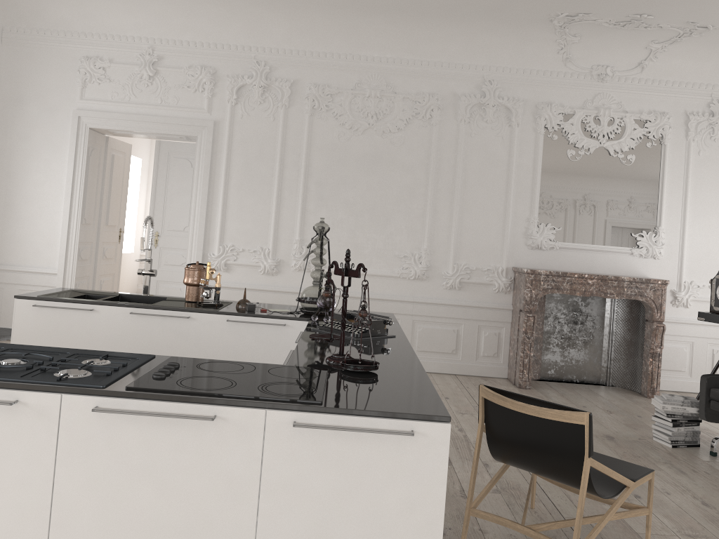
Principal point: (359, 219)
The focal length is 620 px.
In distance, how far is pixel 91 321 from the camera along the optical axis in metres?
3.94

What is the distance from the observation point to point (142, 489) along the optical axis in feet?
6.27

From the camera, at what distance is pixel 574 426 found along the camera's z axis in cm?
265

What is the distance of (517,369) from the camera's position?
652cm

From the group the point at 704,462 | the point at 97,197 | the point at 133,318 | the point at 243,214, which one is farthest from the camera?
the point at 97,197

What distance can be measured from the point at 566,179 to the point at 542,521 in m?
4.42

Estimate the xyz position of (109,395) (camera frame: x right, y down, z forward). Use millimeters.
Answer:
(-776, 545, 1925)

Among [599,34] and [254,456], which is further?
[599,34]

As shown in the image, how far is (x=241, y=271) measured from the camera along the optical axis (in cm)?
688

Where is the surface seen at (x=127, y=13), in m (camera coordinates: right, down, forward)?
(-2.55, -2.27, 6.82)

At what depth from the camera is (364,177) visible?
22.7 feet

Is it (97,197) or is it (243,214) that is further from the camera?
(97,197)

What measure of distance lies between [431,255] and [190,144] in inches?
125

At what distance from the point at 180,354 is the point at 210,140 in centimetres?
345

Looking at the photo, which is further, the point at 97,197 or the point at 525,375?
the point at 97,197

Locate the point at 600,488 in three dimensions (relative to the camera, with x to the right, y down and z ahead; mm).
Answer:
(1111, 1239, 2858)

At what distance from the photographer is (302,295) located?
13.5 feet

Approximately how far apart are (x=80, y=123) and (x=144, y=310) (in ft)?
12.4

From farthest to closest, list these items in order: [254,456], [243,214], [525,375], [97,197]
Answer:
[97,197] > [243,214] > [525,375] > [254,456]

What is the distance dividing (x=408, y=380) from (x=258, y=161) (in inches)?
192

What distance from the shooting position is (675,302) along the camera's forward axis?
6.91 meters

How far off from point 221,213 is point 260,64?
172 cm

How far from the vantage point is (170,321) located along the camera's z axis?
3950 mm
